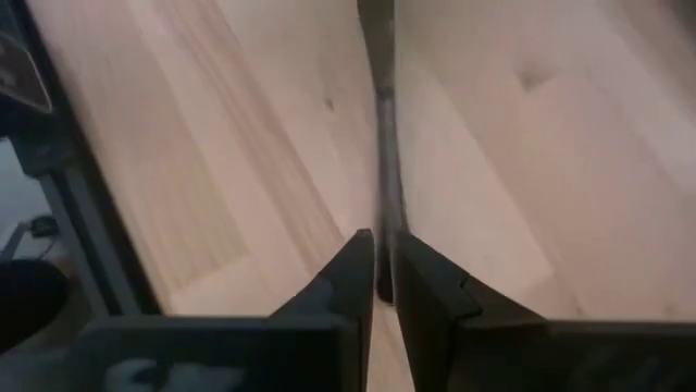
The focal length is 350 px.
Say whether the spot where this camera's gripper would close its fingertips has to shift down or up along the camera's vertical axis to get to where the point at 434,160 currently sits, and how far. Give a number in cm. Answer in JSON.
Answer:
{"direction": "up", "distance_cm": 3.8}

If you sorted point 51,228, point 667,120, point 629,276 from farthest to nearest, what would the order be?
1. point 667,120
2. point 629,276
3. point 51,228

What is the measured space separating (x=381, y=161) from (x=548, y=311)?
118mm

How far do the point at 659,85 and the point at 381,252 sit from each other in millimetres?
203

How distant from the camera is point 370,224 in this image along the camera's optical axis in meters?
0.185

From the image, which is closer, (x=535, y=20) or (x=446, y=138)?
(x=446, y=138)

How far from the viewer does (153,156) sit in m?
0.184

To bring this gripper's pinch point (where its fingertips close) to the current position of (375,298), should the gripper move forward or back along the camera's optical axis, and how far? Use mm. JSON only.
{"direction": "forward", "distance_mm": 69}

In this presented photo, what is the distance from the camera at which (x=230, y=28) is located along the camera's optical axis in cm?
20.2

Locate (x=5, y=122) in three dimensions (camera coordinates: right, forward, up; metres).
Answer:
(-0.159, 0.162, 0.034)

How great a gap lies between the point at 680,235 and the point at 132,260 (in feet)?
0.965

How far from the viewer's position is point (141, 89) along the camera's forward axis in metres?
0.191

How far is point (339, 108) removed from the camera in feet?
0.647

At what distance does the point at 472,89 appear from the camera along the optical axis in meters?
0.206

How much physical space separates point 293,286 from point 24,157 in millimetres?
145

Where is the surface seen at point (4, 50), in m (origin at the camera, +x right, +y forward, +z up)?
(-0.162, 0.164, 0.068)

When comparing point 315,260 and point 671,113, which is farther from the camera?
point 671,113

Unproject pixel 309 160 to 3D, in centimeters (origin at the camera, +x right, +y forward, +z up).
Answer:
(-2.2, 19.0, 1.9)

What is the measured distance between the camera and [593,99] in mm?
210

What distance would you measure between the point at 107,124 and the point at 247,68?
8.0 cm

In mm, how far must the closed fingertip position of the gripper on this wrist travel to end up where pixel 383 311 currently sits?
79

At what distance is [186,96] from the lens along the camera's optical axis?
0.630 ft

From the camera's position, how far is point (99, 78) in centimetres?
19.0

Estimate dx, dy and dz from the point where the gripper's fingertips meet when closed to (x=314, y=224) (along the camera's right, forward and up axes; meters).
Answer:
(-0.029, 0.074, 0.003)

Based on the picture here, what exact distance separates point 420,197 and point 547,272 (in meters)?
0.079

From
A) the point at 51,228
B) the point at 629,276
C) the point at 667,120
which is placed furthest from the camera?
the point at 667,120

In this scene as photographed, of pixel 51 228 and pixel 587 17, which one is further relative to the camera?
pixel 587 17
